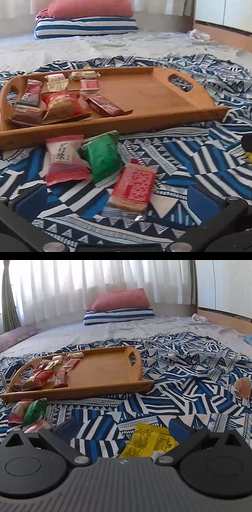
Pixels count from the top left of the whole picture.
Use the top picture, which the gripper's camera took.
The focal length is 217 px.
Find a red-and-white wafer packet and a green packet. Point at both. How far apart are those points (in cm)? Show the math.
Red-and-white wafer packet: pixel (133, 189), depth ≈ 20.5 cm
Green packet: pixel (104, 160), depth ≈ 22.5 cm
Offset across the image ≈ 3.9 cm
Depth offset = 22.5 - 20.5 = 2.0 cm
Distance = √(offset across the image² + depth offset²) = √(3.9² + 2.0²) = 4.4 cm
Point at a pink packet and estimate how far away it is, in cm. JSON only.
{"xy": [65, 161], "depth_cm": 21.8}
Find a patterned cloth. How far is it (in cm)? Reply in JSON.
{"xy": [178, 152], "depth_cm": 26.7}
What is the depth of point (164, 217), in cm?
18.2
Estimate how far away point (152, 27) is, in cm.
166.0
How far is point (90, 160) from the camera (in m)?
0.23
